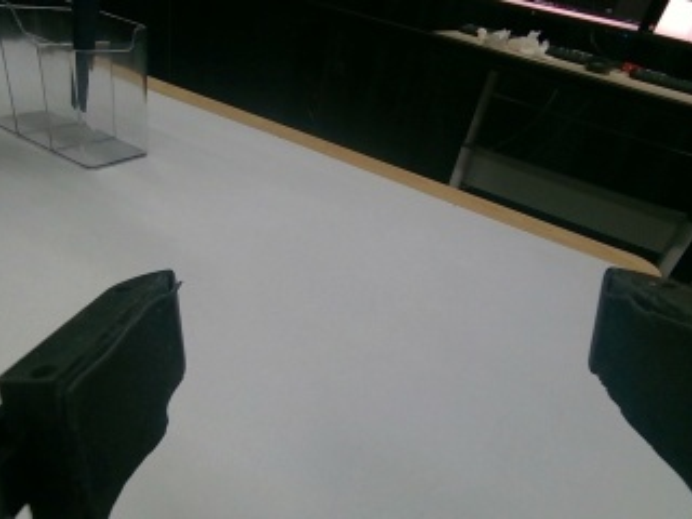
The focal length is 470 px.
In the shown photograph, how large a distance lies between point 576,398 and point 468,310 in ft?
0.263

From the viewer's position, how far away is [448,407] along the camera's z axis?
22.6 cm

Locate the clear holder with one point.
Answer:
(61, 87)

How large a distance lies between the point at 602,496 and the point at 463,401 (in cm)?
6.8

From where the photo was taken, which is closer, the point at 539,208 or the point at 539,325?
the point at 539,325

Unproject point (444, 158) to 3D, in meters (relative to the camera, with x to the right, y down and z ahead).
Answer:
(0.361, -0.369, 1.724)

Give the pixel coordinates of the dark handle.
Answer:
(85, 42)

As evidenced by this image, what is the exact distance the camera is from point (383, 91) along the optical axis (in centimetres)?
168.2

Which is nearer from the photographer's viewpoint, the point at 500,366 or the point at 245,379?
the point at 245,379

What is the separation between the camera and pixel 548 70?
1.037m

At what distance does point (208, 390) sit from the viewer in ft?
0.675

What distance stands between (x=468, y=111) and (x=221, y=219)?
146.5 cm

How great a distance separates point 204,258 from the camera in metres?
0.289

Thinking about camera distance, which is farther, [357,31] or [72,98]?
[357,31]

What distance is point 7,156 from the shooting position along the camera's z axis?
1.133 ft

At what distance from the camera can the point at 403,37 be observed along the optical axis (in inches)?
43.76

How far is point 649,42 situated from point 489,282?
1433 mm

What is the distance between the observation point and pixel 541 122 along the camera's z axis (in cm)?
161.3

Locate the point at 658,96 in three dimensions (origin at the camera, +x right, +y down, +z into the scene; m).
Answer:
(0.655, -0.342, 0.979)
